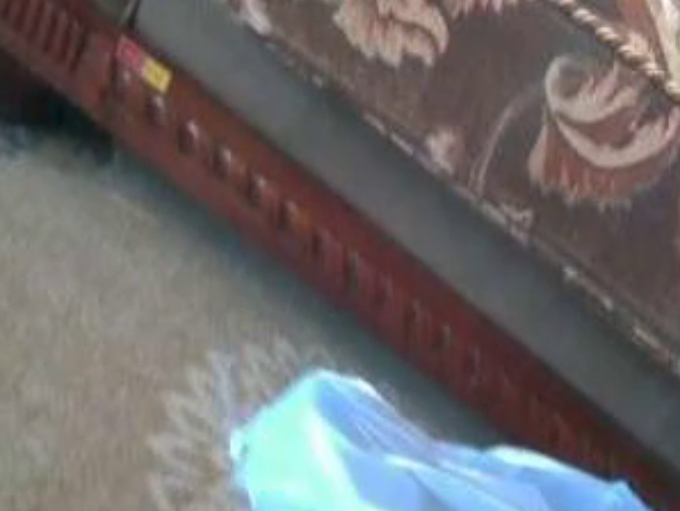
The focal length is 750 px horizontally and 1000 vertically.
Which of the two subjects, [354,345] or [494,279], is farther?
[354,345]

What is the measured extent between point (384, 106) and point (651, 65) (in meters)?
0.243

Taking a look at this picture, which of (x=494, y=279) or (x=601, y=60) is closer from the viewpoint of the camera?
(x=601, y=60)

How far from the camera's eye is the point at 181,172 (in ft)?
2.661

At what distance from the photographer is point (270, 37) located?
0.691 m

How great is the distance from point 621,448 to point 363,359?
327mm

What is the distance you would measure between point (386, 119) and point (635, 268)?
259 millimetres

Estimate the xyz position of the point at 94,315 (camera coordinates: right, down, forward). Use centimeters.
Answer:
(-23.8, 4.5, 74.9)

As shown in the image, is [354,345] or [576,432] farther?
[354,345]

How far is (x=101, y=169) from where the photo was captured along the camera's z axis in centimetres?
91.3

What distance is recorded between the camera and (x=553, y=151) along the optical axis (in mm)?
671

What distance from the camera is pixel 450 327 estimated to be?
0.818 metres

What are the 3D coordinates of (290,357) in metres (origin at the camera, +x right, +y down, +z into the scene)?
(-0.055, 0.090, 0.875)

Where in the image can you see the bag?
(430,505)

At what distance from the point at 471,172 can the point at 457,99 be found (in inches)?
2.10

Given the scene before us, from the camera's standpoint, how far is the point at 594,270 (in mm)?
696

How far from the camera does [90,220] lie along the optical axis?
0.840 metres

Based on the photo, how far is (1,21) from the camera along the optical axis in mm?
782
